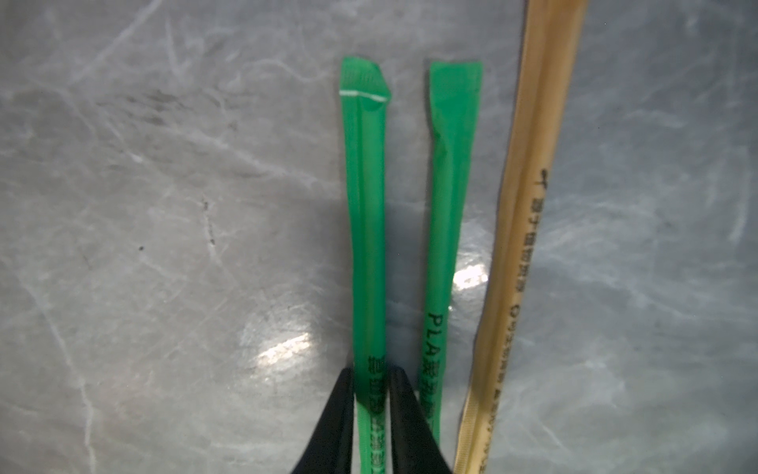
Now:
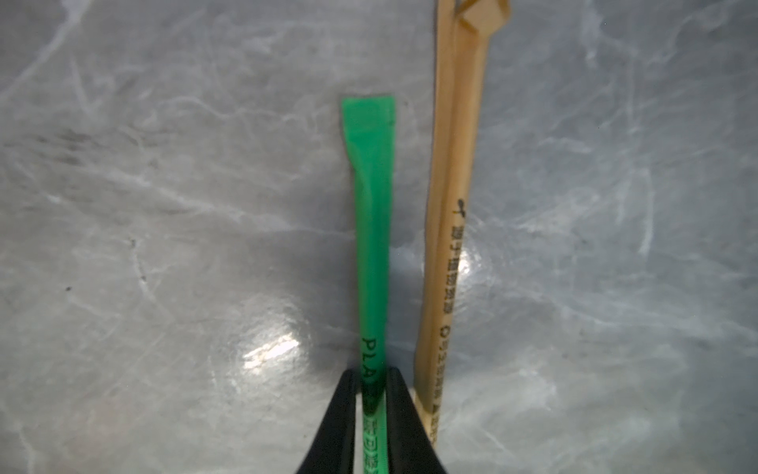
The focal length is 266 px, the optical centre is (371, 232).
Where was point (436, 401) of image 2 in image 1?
[498, 385]
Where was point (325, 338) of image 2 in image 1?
[385, 314]
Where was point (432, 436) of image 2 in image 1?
[491, 424]
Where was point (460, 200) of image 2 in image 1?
[543, 171]
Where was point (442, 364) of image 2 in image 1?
[508, 346]
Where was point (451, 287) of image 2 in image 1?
[526, 263]
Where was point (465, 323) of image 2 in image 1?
[531, 306]
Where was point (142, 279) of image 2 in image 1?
[211, 242]
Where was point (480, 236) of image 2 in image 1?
[555, 213]
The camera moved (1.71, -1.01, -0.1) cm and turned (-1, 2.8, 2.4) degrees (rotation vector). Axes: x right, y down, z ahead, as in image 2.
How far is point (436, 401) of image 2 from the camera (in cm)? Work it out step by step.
Match in image 1: (498, 385)
Lens distortion: small, but non-square pixels can throw off triangulation
Estimated depth ≈ 9.6 cm
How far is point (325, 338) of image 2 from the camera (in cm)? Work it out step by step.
Match in image 1: (385, 314)
Lens distortion: small
Corrected for the turn = (385, 314) rotated by (1, -2.8, -2.4) degrees = (375, 308)
Shift in x = 375 − 325 = 50 px
Pixels from centre = 375 − 371 = 4 px
Depth = (focal length × move right − pixels from centre × move ahead) ÷ shift = (266 × 1.71 − 4 × (-0.1)) ÷ 50 = (454.86 − (-0.4)) ÷ 50 = 455.26 ÷ 50 = 9.1 cm
